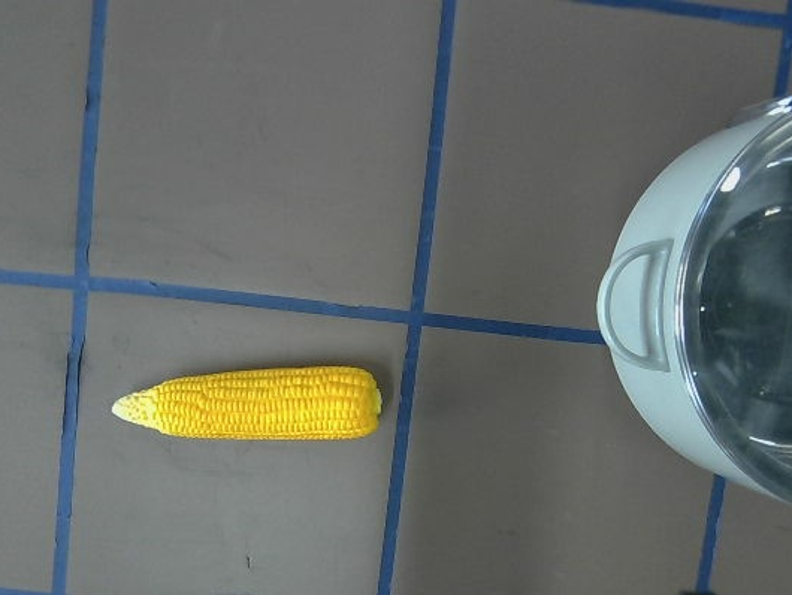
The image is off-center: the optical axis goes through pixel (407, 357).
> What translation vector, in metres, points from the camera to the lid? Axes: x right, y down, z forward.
0.247, -0.027, 0.460
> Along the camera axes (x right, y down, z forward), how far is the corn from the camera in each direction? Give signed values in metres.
-0.060, 0.030, 0.455
